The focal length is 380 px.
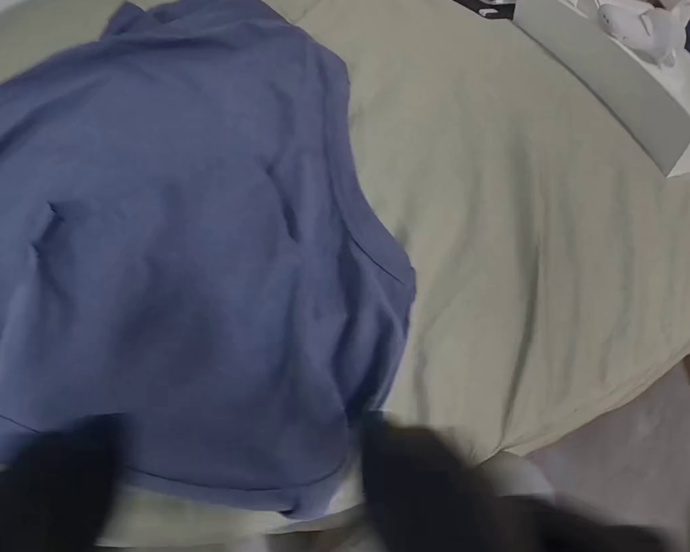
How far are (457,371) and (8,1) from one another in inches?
51.64

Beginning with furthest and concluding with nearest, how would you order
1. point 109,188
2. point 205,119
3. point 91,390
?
1. point 205,119
2. point 109,188
3. point 91,390

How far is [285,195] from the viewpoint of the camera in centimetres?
22.9

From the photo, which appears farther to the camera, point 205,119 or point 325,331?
point 205,119

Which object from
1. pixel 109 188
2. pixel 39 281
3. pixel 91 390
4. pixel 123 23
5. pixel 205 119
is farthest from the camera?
pixel 123 23

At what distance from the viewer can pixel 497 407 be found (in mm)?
181

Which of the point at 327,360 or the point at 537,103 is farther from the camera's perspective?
the point at 537,103

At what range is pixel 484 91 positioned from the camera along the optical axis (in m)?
0.31

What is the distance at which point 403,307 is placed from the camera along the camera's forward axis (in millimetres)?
199

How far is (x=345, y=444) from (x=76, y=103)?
1.206 feet

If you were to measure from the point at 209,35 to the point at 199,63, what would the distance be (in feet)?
0.12

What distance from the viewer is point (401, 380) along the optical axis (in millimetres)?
184

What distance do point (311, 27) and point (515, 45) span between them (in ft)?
0.77

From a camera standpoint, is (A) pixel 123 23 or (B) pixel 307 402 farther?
(A) pixel 123 23

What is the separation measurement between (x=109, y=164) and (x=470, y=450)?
294mm

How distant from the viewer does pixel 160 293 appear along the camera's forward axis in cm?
18.7

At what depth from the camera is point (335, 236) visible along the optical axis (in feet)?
0.72

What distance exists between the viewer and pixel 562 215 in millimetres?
244

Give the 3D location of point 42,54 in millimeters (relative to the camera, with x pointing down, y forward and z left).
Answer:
(-327, 361, 411)

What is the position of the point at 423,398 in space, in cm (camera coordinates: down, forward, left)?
(5.8, 18.1, -4.0)

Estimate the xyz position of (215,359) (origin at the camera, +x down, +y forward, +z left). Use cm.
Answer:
(4.1, 17.4, 6.1)

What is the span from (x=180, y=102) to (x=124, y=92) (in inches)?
2.68

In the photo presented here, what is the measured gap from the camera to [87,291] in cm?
18.1
